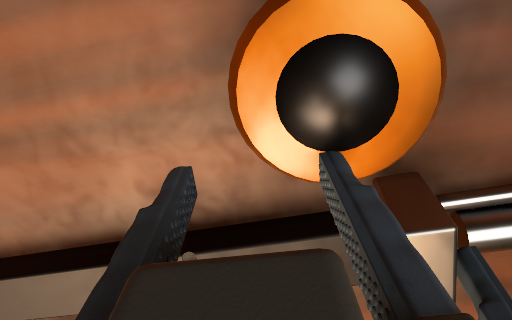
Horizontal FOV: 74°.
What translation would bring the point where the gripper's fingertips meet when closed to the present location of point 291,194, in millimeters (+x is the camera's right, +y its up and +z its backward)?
(24, -17, -69)

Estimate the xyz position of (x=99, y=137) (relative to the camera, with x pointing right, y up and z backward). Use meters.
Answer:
(-0.105, 0.015, -0.229)

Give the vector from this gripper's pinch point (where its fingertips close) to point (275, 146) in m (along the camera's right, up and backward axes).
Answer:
(0.009, 0.014, 0.003)

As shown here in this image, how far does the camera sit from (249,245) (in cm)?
22.7

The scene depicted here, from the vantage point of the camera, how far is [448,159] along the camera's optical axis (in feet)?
0.711

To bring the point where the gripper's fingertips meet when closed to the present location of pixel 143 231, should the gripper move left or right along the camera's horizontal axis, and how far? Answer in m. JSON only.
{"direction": "left", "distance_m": 0.038}

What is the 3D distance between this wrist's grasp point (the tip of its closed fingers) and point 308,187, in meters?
0.076

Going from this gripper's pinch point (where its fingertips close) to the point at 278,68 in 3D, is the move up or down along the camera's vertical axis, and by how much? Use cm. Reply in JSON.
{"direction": "up", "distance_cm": 4.7}

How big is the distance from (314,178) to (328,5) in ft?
0.263

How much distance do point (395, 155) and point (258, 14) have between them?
9.1 centimetres

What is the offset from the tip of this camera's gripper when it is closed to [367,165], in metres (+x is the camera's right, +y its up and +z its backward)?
(0.054, 0.004, 0.002)

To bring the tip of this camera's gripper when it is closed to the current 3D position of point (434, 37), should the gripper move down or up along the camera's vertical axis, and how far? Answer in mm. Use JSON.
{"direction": "up", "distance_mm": 57}

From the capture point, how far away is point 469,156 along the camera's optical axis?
0.215 meters

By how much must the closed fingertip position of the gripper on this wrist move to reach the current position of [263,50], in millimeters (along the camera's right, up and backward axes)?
(3, 54, 23)

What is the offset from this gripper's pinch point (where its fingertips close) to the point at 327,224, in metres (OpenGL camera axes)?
(0.047, -0.036, -0.058)

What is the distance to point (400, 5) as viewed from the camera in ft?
0.443

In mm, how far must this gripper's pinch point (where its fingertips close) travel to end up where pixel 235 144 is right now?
59

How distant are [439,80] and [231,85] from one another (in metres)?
0.091

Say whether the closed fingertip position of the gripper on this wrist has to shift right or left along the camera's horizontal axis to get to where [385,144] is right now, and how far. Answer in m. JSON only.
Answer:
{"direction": "right", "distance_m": 0.060}

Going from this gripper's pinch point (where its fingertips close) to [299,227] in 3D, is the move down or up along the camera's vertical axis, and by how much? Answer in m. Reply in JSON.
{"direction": "down", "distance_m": 0.038}
